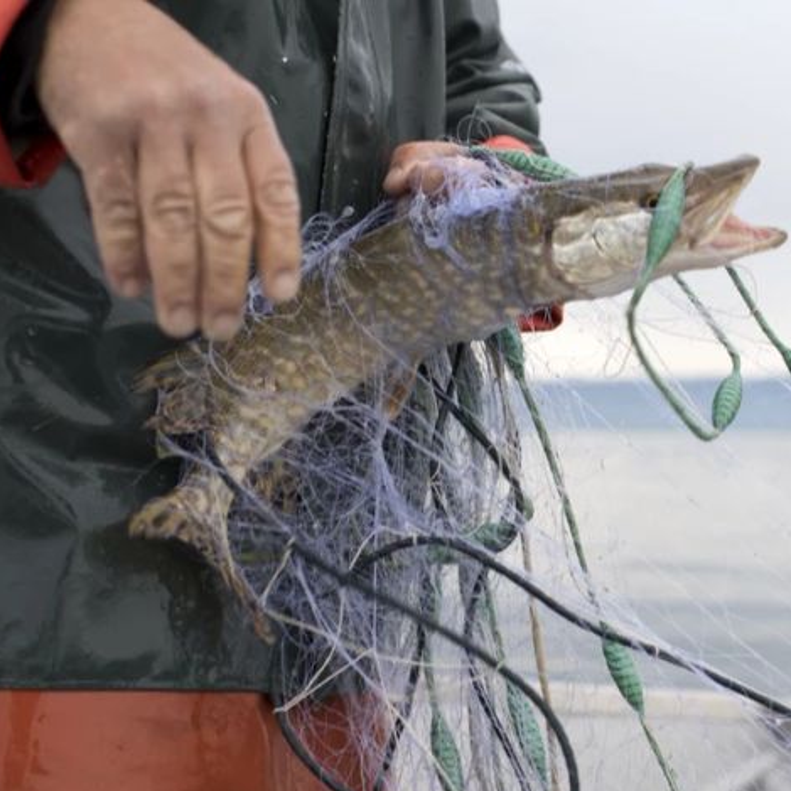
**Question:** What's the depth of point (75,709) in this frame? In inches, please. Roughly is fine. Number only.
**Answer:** 40

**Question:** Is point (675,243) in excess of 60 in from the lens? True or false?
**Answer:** false

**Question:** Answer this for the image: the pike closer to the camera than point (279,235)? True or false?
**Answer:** false

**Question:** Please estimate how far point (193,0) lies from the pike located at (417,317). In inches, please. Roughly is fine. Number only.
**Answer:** 8

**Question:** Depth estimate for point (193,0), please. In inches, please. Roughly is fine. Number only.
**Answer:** 41

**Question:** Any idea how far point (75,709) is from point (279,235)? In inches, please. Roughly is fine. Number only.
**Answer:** 12

